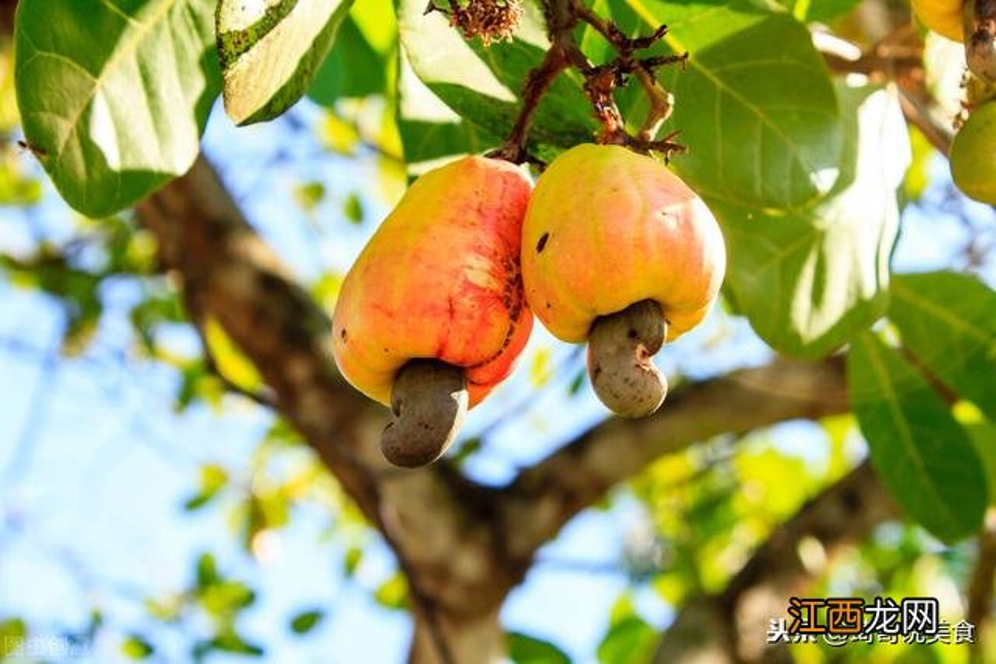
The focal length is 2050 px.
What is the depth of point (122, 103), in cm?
68.3
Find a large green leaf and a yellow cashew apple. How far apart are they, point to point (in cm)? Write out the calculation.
Large green leaf: pixel (825, 241), depth ~ 79.6 cm
Yellow cashew apple: pixel (436, 304), depth ~ 60.6 cm
Offset in the image plane ~ 14.8 cm
Depth offset = 79.6 - 60.6 = 19.0 cm
Distance = sqrt(offset in the image plane**2 + depth offset**2) = sqrt(14.8**2 + 19.0**2) = 24.1 cm
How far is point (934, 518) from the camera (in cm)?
94.7
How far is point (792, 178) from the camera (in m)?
0.703
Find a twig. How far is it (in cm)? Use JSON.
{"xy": [531, 106], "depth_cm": 67.4}
